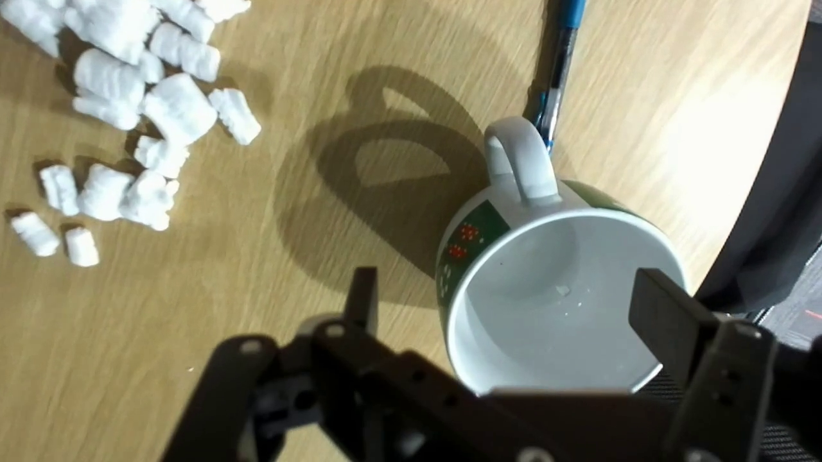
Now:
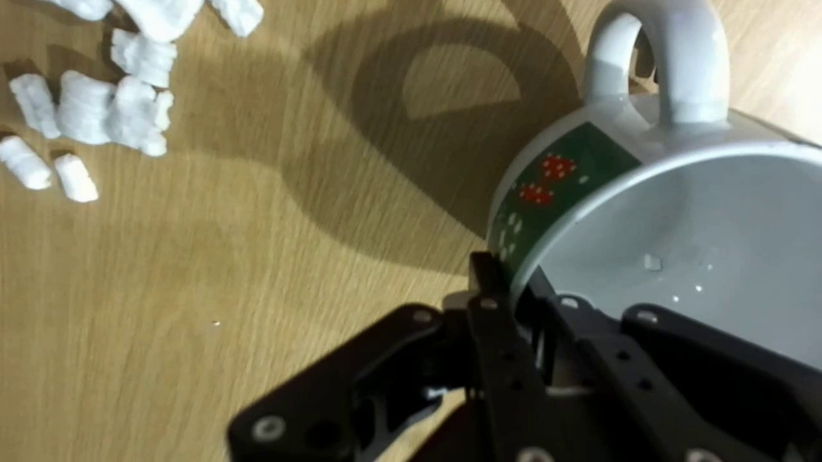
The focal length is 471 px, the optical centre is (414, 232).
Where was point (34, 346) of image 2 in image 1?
[5, 399]
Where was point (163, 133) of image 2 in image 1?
[167, 212]
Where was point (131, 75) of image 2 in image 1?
[149, 169]
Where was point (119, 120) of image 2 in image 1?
[137, 202]
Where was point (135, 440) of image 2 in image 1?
out of view
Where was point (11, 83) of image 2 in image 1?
[42, 172]
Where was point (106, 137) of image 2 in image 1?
[119, 215]
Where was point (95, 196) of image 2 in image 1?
[96, 261]
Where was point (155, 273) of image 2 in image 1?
[139, 326]
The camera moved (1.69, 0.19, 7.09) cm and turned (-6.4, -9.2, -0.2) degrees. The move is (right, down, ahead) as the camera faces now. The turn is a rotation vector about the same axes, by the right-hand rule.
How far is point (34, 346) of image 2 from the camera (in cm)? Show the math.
In image 1: (5, 399)
Lens distortion: small
With the camera's turn undone = (5, 399) rotated by (6.4, 9.2, 0.2) degrees = (131, 326)
Parallax in x = 131 - 34 = 97 px
Pixels from centre = 131 - 414 = -283 px
Depth = (focal length * move right - pixels from centre * move ahead) / parallax = (471 * 1.69 - (-283) * 7.09) / 97 = (795.99 - (-2006.47)) / 97 = 2802.46 / 97 = 28.9 cm
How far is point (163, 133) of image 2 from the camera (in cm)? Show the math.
In image 1: (167, 212)
Lens distortion: small
With the camera's turn undone = (167, 212) rotated by (6.4, 9.2, 0.2) degrees = (255, 161)
Parallax in x = 255 - 163 = 92 px
Pixels from centre = 255 - 414 = -159 px
Depth = (focal length * move right - pixels from centre * move ahead) / parallax = (471 * 1.69 - (-159) * 7.09) / 92 = (795.99 - (-1127.31)) / 92 = 1923.3 / 92 = 20.9 cm
